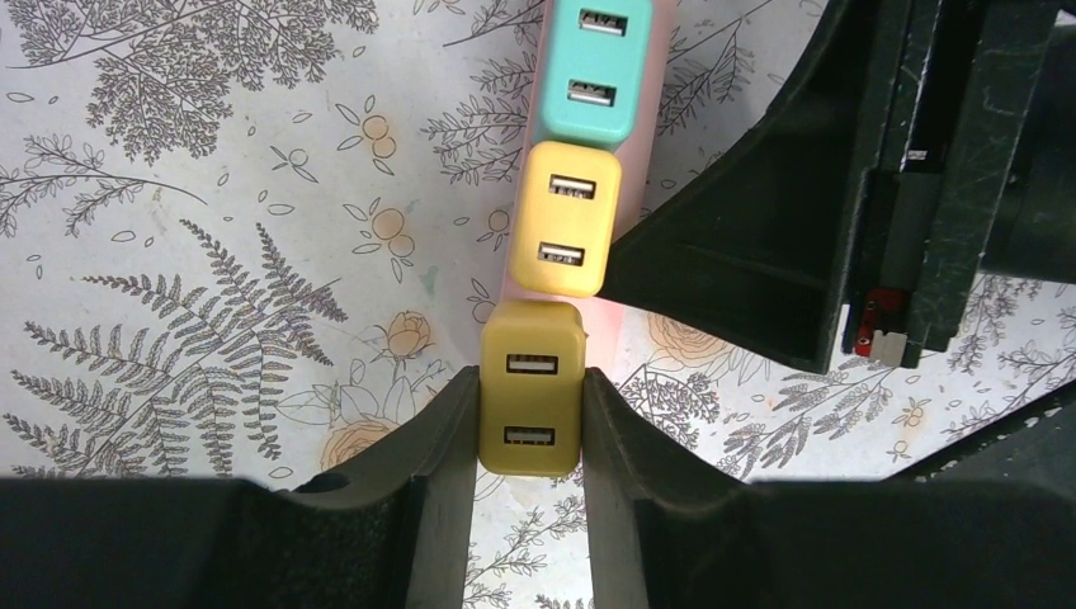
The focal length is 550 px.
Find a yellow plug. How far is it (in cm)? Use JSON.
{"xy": [570, 190], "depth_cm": 14.6}
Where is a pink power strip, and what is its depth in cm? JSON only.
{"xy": [603, 314], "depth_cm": 19.3}
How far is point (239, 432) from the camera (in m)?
0.217
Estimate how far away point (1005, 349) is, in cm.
23.8
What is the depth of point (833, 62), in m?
0.118
